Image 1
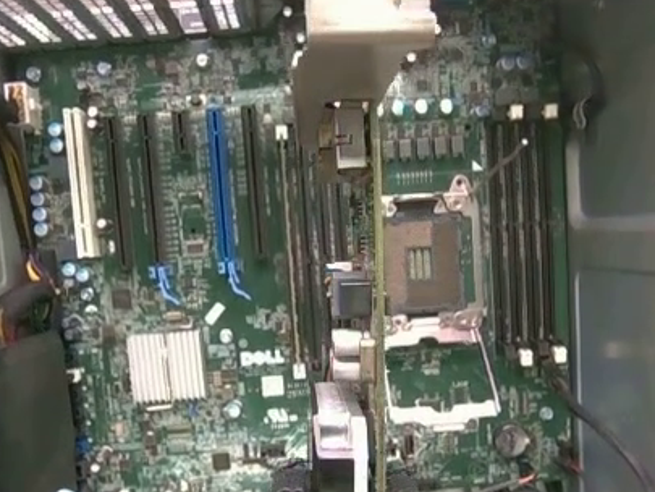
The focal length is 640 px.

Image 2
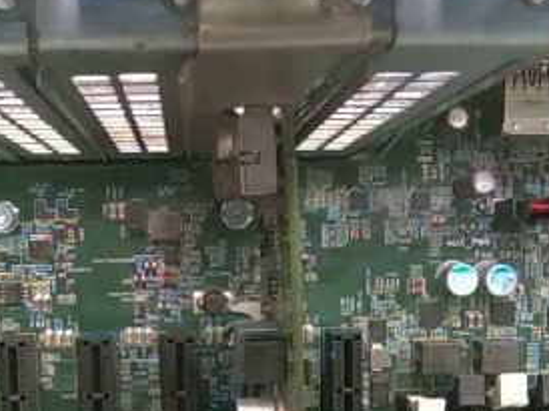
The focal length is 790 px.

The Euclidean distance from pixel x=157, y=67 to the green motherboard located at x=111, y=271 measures 10.4 centimetres.
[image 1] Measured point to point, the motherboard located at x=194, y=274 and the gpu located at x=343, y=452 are 26.6 centimetres apart.
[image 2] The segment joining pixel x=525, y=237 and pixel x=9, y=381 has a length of 13.6 centimetres.
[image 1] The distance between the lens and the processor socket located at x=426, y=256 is 38.9 centimetres.
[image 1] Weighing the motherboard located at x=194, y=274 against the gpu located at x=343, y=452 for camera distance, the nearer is the gpu.
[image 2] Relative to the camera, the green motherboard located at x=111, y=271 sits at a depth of 19.6 centimetres.
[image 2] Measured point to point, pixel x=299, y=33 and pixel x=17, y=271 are 12.7 centimetres apart.
